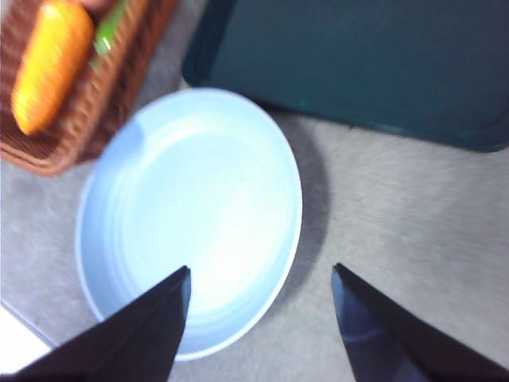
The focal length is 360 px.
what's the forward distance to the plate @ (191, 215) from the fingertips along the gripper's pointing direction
16.1cm.

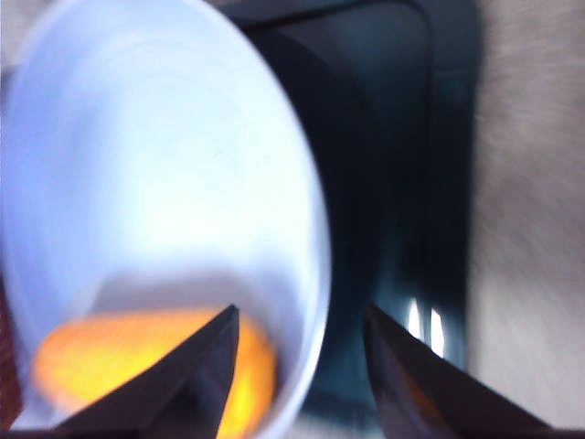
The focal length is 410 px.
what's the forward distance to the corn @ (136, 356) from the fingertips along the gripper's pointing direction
1.7cm.

